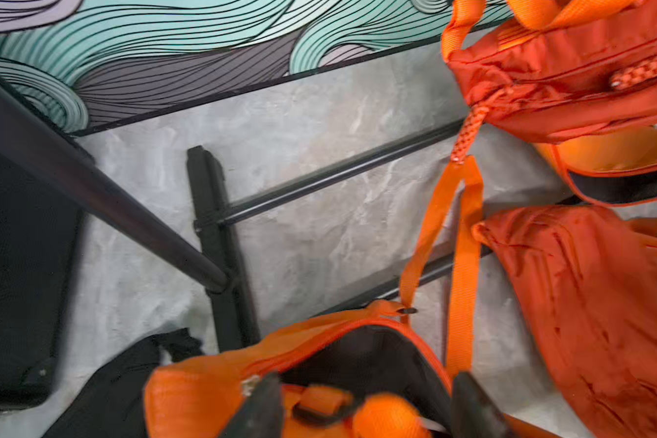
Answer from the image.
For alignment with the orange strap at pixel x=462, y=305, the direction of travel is right.
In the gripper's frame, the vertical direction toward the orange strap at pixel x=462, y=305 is down.
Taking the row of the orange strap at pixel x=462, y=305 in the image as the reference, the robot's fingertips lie below it.
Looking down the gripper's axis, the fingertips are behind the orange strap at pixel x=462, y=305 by 8.2 in.
